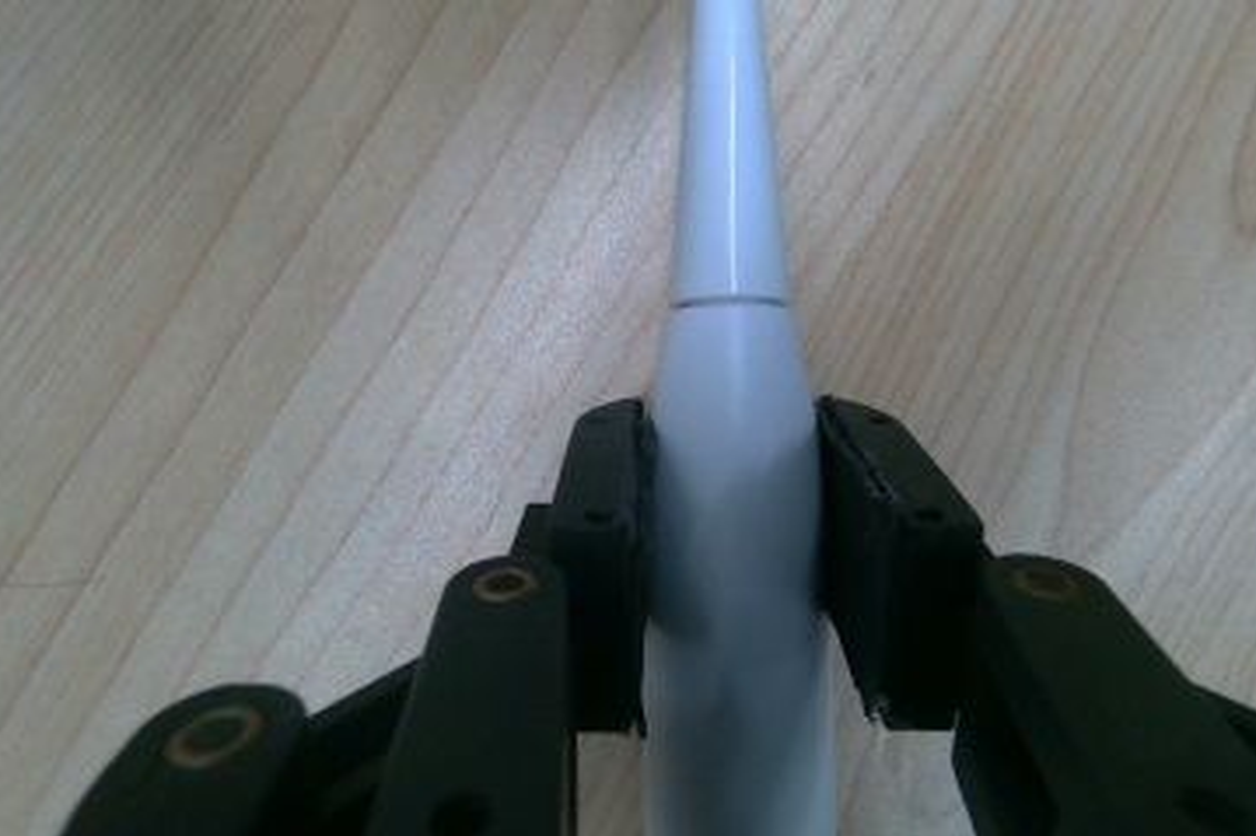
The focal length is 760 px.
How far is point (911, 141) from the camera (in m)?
0.11
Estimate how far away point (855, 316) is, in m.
0.11
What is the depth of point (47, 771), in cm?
11.2
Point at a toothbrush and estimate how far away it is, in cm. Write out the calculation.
Pixel: (739, 708)
Opposite edges: (655, 419), (813, 419)
Span in pixels = 813 - 655 = 158 px
Physical span ≈ 1.8 cm
Distance from the camera = focal length * physical span / span in pixels = 760 * 1.8 / 158 = 8.7 cm
